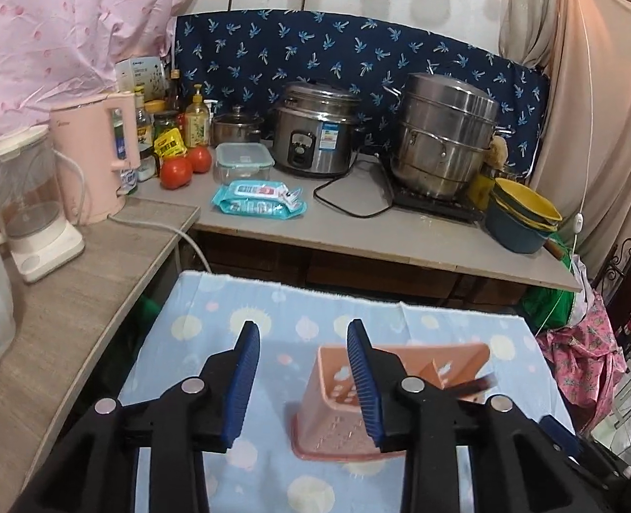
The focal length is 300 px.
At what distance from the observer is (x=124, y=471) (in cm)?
4.8

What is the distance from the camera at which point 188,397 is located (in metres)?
0.070

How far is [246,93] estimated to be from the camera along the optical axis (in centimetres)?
98.1

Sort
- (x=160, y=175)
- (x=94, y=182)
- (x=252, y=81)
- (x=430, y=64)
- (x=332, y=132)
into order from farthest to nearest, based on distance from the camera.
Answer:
(x=252, y=81), (x=430, y=64), (x=332, y=132), (x=160, y=175), (x=94, y=182)

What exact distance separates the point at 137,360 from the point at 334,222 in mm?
484

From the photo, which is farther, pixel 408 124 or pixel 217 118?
pixel 217 118

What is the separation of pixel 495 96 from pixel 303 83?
2.367ft

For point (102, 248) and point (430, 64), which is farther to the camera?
point (430, 64)

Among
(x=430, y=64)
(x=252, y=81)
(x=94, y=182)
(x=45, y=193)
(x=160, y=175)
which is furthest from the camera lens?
(x=252, y=81)

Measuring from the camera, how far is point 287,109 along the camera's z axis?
0.751m

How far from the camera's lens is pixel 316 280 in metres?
0.782

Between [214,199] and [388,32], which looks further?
[388,32]

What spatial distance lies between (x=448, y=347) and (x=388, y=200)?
60.4 cm

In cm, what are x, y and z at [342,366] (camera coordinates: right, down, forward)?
(2.5, 9.9, 26.1)

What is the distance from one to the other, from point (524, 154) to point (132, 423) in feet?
4.038

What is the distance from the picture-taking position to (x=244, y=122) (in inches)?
35.23

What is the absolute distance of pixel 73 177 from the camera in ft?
1.330

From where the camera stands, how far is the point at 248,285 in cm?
48.3

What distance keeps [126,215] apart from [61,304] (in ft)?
0.828

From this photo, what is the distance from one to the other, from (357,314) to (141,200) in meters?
0.502

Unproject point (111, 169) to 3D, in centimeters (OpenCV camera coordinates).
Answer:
(-39.2, -16.7, 46.8)

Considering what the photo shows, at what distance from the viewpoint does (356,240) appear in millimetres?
622

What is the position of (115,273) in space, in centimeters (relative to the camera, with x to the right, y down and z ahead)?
(-30.7, 2.8, 39.1)
